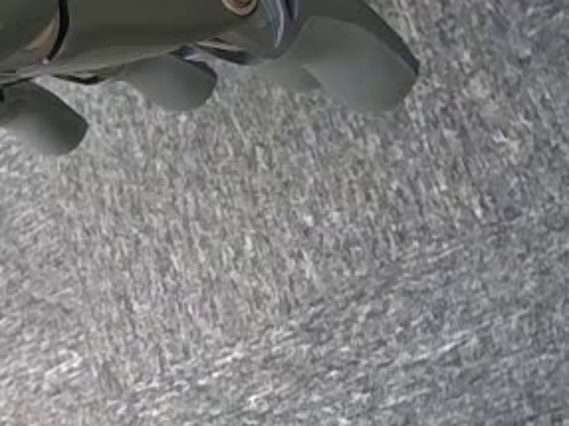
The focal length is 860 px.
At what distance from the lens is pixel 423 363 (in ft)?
2.320

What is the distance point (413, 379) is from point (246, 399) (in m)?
0.160

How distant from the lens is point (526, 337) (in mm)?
672

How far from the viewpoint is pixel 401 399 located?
2.329 ft

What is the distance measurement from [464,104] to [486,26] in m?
0.063

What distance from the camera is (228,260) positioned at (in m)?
0.819

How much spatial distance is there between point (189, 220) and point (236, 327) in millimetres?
121

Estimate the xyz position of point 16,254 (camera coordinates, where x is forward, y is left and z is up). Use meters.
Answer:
(0.969, 0.312, -0.047)

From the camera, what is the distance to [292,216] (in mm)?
793

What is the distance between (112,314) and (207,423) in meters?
0.164

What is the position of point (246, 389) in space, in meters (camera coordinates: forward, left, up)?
(0.784, 0.036, -0.162)

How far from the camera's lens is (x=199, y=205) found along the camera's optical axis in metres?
0.849

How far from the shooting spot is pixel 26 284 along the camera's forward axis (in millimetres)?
954

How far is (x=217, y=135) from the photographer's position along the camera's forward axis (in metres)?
0.852

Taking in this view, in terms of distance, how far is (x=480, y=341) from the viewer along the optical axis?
68.8 centimetres

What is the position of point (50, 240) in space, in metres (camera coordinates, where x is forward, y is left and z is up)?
(0.945, 0.264, -0.030)
